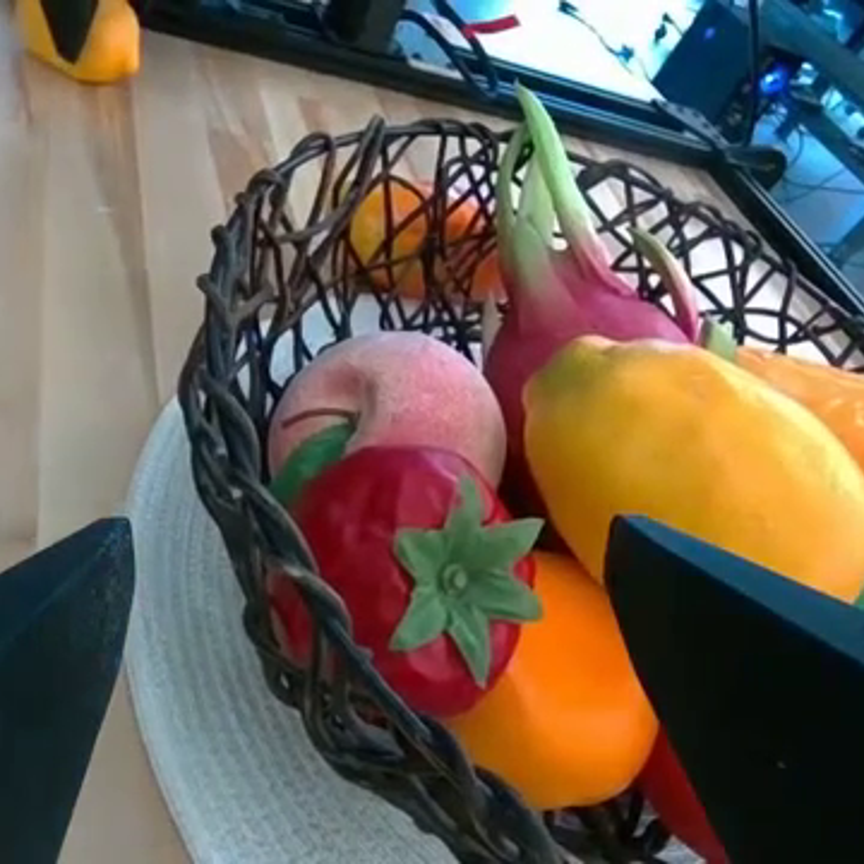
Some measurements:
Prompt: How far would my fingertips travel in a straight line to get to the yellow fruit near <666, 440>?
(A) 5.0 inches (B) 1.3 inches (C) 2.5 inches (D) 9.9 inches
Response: A

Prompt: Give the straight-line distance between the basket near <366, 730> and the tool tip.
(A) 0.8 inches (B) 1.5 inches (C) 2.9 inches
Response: C

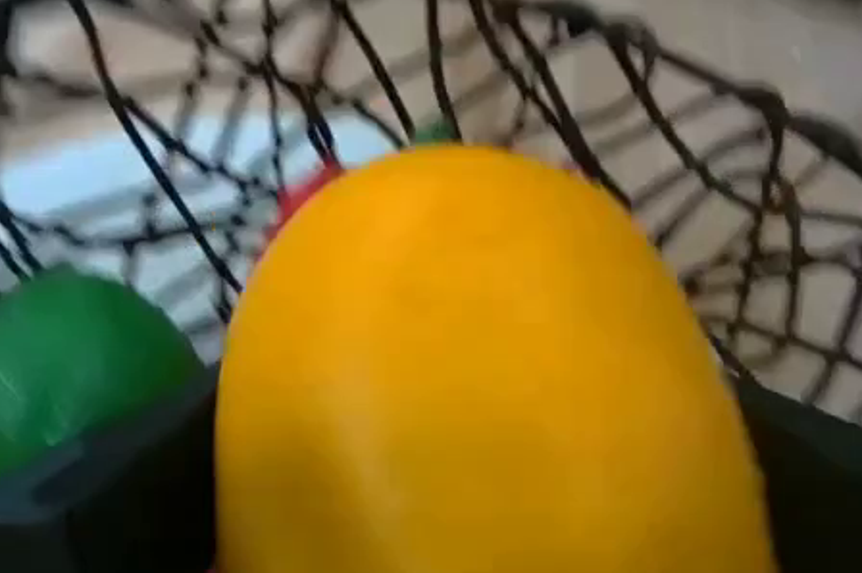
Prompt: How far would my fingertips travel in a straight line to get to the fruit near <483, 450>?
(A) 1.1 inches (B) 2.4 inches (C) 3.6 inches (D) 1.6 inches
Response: D

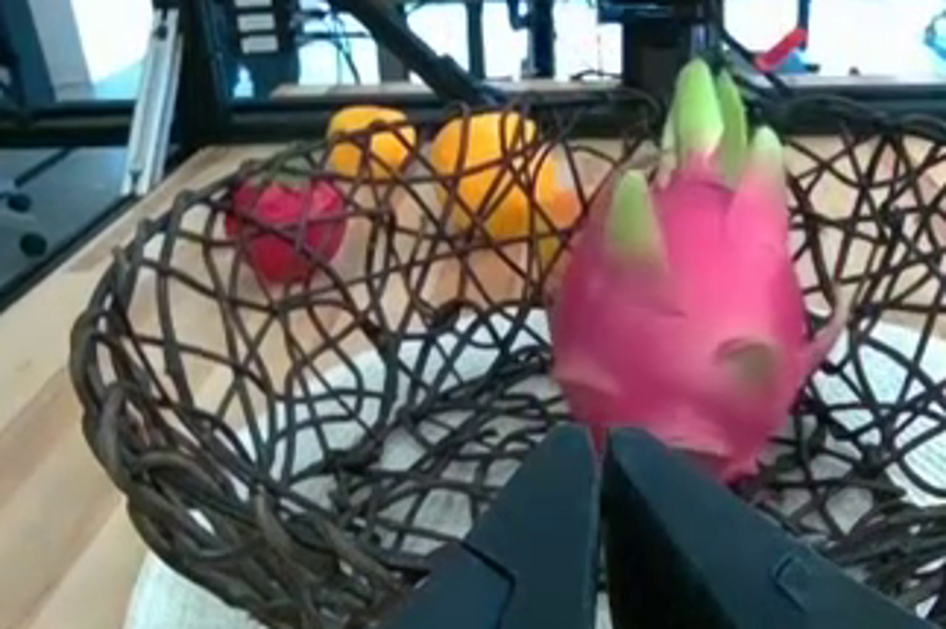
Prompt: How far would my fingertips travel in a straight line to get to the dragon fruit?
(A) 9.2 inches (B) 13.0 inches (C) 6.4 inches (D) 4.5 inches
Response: C

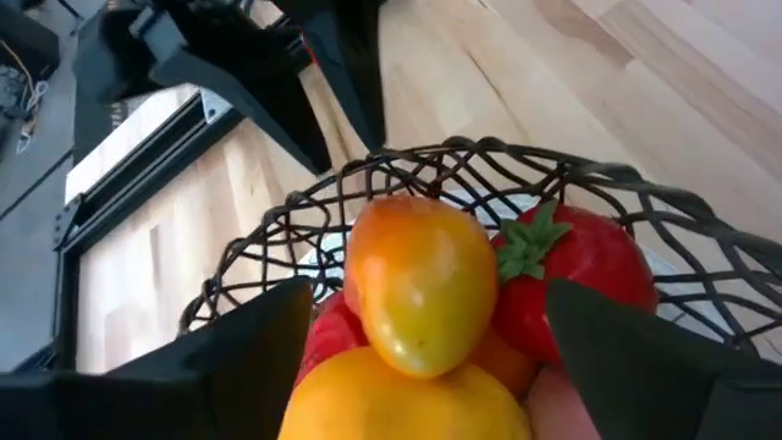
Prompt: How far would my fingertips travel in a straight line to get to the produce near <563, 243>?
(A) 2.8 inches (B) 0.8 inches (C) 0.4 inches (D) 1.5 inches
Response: A

